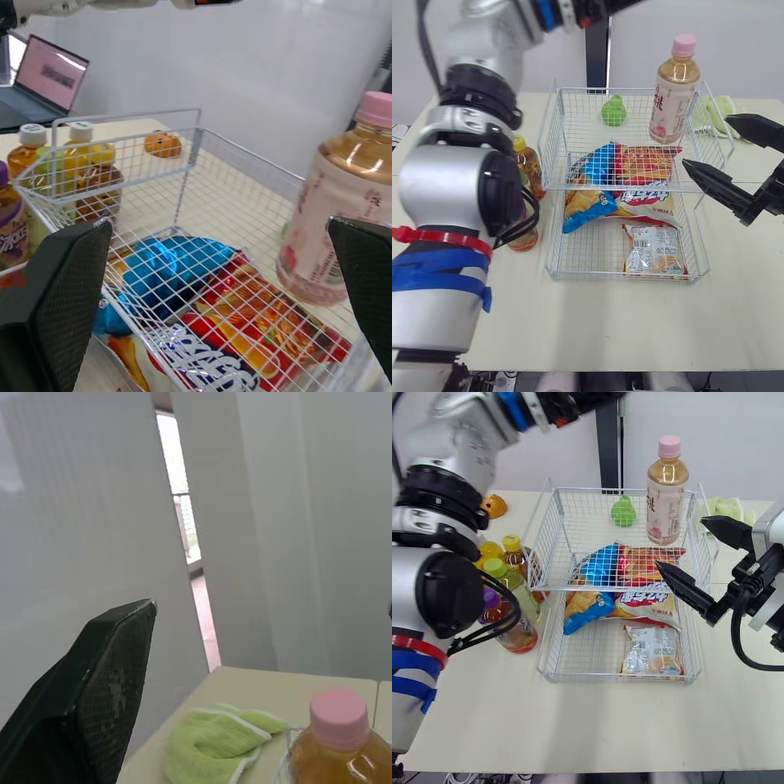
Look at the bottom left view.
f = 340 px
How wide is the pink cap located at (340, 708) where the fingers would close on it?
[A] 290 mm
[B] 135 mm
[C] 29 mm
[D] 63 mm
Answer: [C] 29 mm
